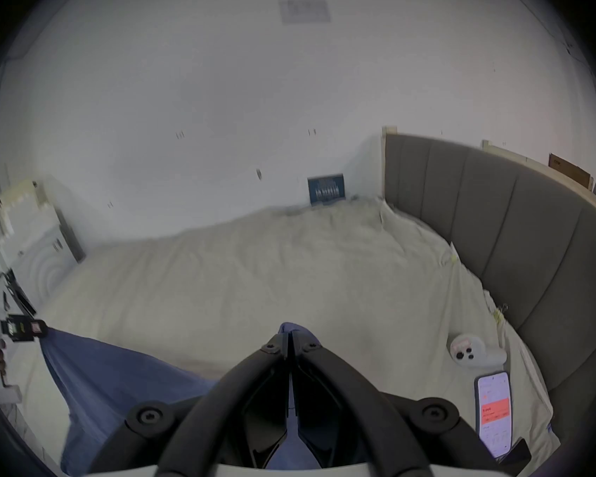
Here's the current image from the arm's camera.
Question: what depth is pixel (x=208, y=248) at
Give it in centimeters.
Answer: About 71.1 cm.

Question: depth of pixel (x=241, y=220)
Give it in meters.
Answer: About 0.906 m.

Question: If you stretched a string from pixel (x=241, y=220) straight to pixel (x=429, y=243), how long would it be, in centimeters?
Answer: About 76.8 cm.

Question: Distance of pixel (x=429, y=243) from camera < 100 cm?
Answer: Yes.

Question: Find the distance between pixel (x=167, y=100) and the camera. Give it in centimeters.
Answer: About 66.4 cm.

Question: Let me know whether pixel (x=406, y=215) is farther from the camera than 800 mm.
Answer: No.

